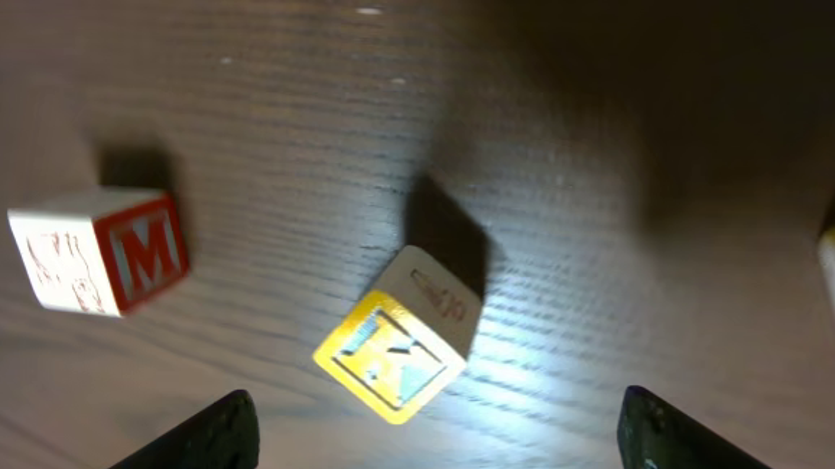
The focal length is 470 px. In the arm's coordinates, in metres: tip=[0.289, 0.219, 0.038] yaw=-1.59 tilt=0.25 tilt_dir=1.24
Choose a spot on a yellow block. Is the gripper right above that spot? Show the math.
Yellow block: at (397, 339)
Where the gripper would land: (447, 377)
Gap right in the picture ≈ -0.012 m
Gap up in the picture ≈ 0.009 m
Picture right, in the arm's axes = (cos(yaw), sin(yaw)) = (cos(-1.59), sin(-1.59)) = (-0.019, -1.000)
Picture up, in the arm's axes = (-sin(yaw), cos(yaw)) = (1.000, -0.019)
Move = gap right × picture right + gap up × picture up = -0.012 × (-0.019, -1.000) + 0.009 × (1.000, -0.019) = (0.009, 0.012) m
Goal = tip + move = (0.289, 0.219) + (0.009, 0.012) = (0.298, 0.231) m
Length of the move = √(0.009² + 0.012²) = 0.015 m
Lined up (within 0.02 m)? 0.015 < 0.02, so yes
